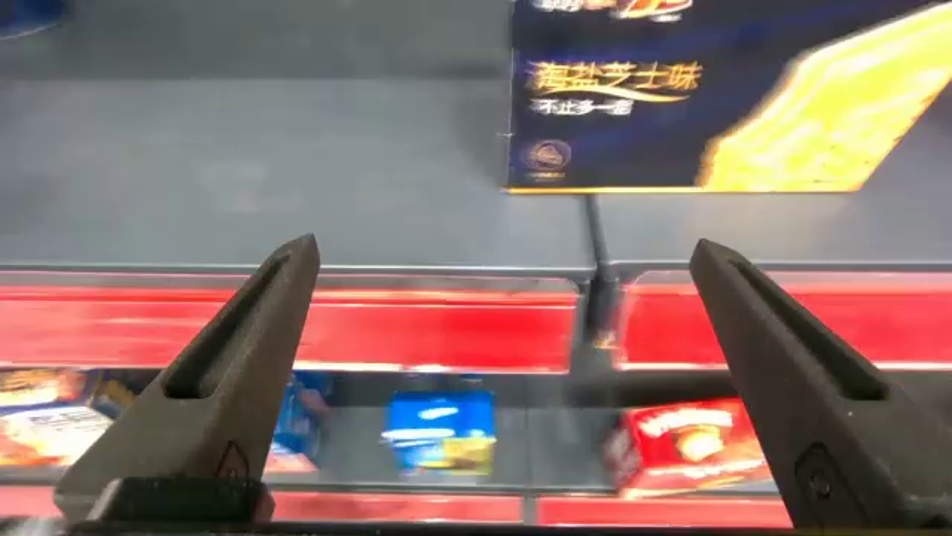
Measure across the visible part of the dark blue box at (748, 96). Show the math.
Physical size ~ 16.1 cm
Opposite edges: (512, 96), (936, 96)
Size in the image = 936 - 512 = 424 px
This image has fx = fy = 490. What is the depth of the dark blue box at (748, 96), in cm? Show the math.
Distance from the camera = focal length * physical size / size in the image = 490 * 16.1 / 424 = 18.6 cm
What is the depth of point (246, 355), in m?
0.083
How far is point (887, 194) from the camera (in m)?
0.224
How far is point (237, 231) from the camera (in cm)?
22.3
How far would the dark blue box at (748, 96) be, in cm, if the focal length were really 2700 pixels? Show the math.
Distance from the camera = focal length * physical size / size in the image = 2700 * 16.1 / 424 = 102.5 cm
